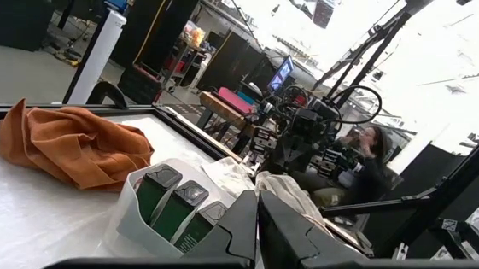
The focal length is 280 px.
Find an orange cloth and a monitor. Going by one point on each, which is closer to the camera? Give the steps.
Orange cloth: pixel (88, 149), depth ≈ 37.0 cm
Monitor: pixel (285, 69), depth ≈ 291.5 cm
Compare the depths: 37.0 < 291.5
Closer: orange cloth
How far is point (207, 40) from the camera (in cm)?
488.2
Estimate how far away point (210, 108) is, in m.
1.84
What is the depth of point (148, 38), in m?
3.83
